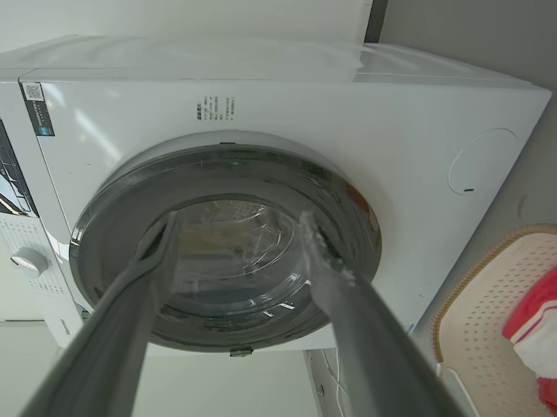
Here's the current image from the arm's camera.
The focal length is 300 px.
Query: Between the point at <292, 338> and the point at <539, 385>, what's the distance (cm)?
Result: 39.5
Query: between the point at <292, 338> and the point at <116, 125> which is further from camera
Result: point at <292, 338>
Query: From the camera, how far is the point at <539, 385> (cm)?
Result: 48.3
Query: camera to the point at <284, 72> longer than camera to the point at <535, 364>? Reply YES or NO.
Result: NO
Query: Tell me the distance from the viewpoint to the point at <417, 248>. (Unit: cm)
Result: 59.4
Query: Is the separation between the point at <306, 131> and the camera under 50 cm? Reply YES or NO.
Result: YES
